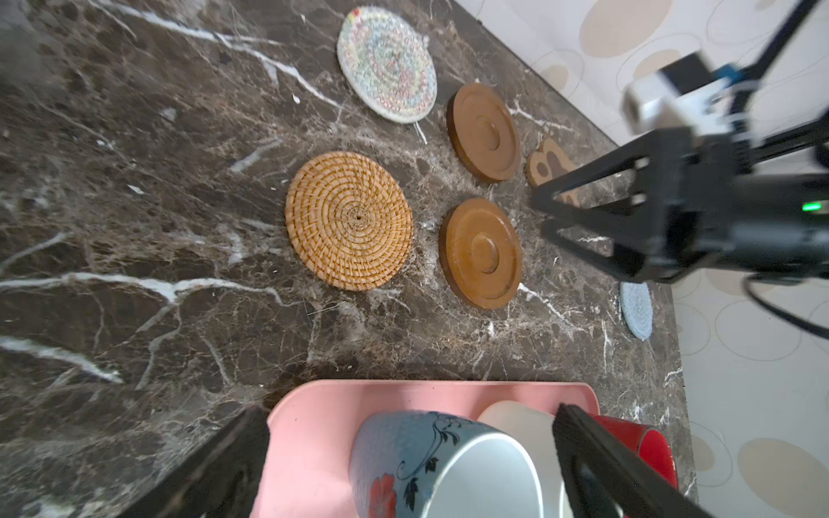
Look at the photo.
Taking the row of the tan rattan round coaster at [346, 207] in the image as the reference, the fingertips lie below it.
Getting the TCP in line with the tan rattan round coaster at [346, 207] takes 4.8 cm left and 1.8 cm up.
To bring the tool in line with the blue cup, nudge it right.
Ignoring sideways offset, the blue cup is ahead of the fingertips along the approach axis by 1.5 cm.
